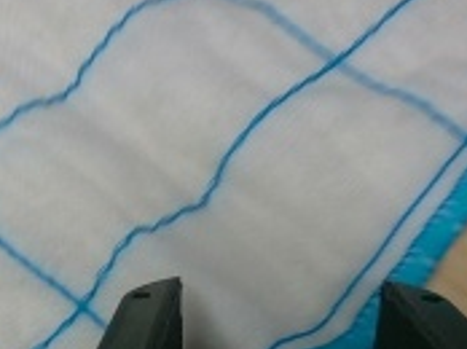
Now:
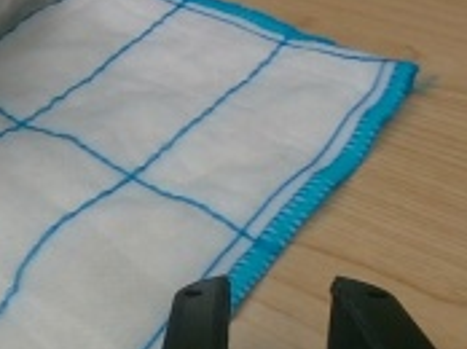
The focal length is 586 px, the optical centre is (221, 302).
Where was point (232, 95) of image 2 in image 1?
out of view
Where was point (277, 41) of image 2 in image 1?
out of view
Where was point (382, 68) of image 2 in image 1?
out of view
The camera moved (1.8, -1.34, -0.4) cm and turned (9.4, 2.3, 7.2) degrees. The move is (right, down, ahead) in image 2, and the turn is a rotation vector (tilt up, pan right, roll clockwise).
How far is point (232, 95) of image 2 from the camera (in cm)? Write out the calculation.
In image 1: out of view, so can't triangulate
Depth by eye: about 19.2 cm
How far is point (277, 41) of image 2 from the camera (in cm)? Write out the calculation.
In image 1: out of view, so can't triangulate
Depth by eye: about 20.6 cm
